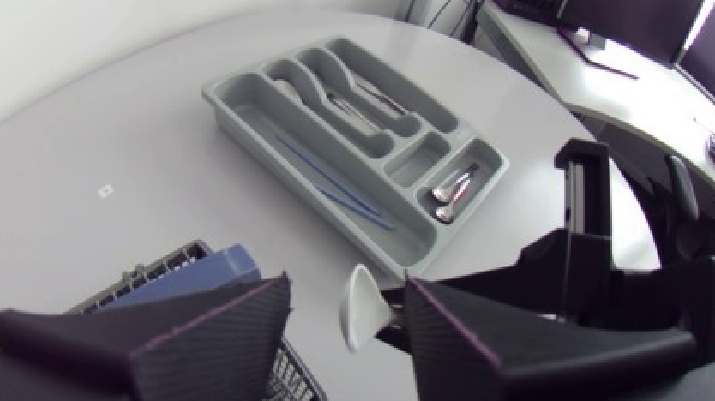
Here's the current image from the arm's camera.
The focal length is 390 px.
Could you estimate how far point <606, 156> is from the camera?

5.6 inches.

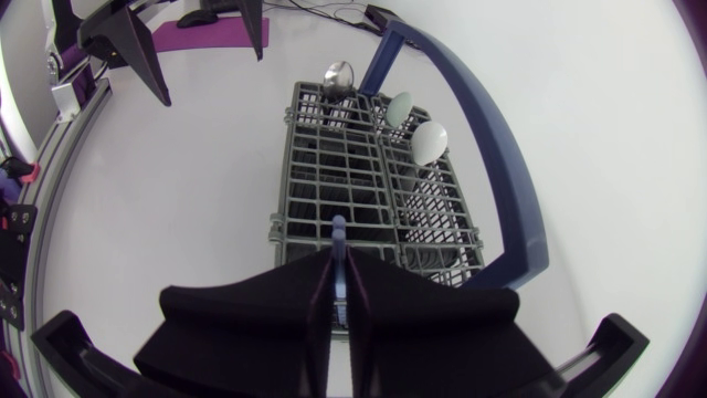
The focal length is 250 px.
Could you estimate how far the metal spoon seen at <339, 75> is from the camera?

7.7 inches.

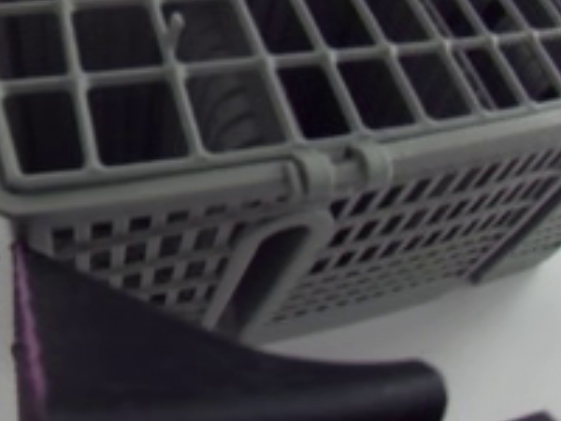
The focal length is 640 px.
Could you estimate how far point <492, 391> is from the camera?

9.0 inches.

